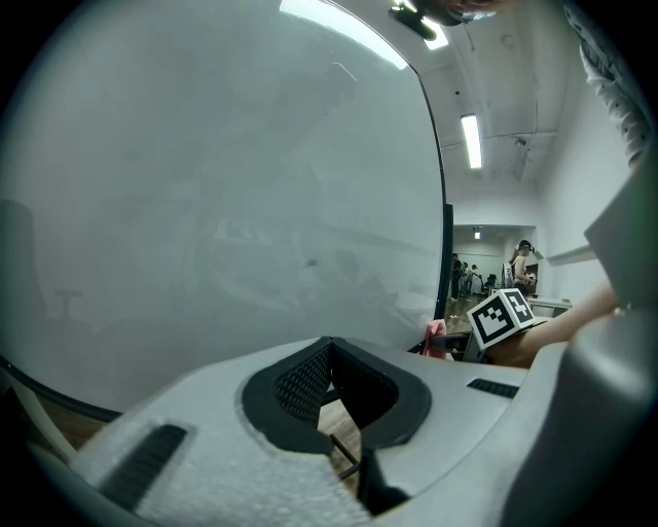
What is the distance between the camera and the spot at (325, 212)? A rough figure will do.
14 cm
I'd like the distance from the camera to the spot at (404, 183). A rough figure will do.
21 cm
how far is it the spot at (404, 183) to the spot at (341, 316)
A rough figure will do.
21 cm
With the spot at (341, 316) as zero, what's the depth of the spot at (413, 322)? A rough figure will do.
9 cm
Taking depth into account, what's the distance between the spot at (413, 322) and the spot at (325, 212)? A rough figure will do.
25 cm
Straight-line distance, the spot at (457, 152) to the spot at (303, 189)? A rough figure will do.
361 cm
Distance of the spot at (303, 189) from camera < 6 cm?
no
How far away from the viewer does the spot at (457, 152) sit? A rough figure will do.
203 cm
